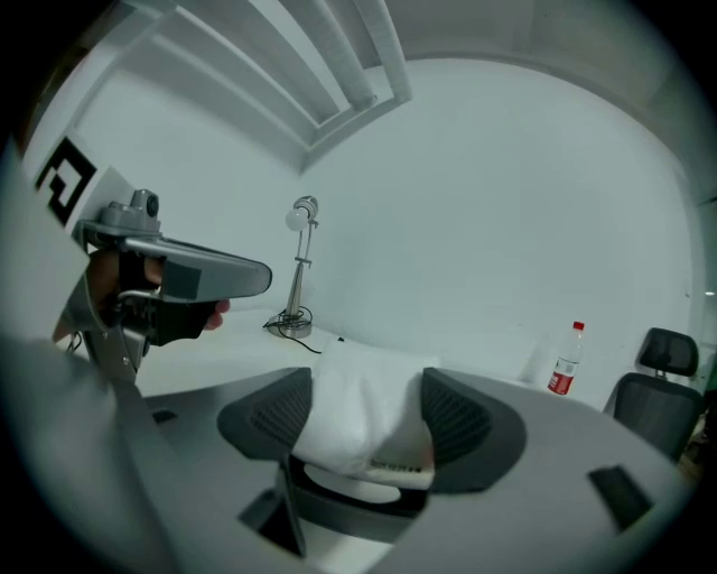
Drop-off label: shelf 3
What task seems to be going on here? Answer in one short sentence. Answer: A gripper is picking up or holding a soft white package.
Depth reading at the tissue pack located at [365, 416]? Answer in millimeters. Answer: I'd say 76 millimetres.
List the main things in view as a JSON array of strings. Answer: ["white package", "desk lamp", "bottle with red cap", "office chair", "hand-held gripper", "black and white marker", "white table"]
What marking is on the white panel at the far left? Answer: A black and white square marker
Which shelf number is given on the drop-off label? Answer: Shelf 3
